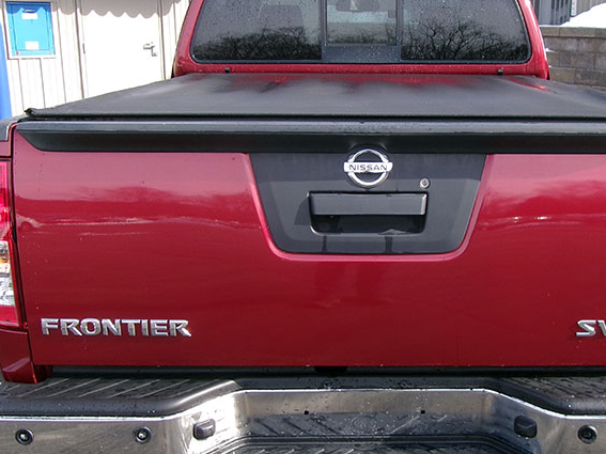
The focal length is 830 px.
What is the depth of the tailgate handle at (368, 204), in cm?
188.6
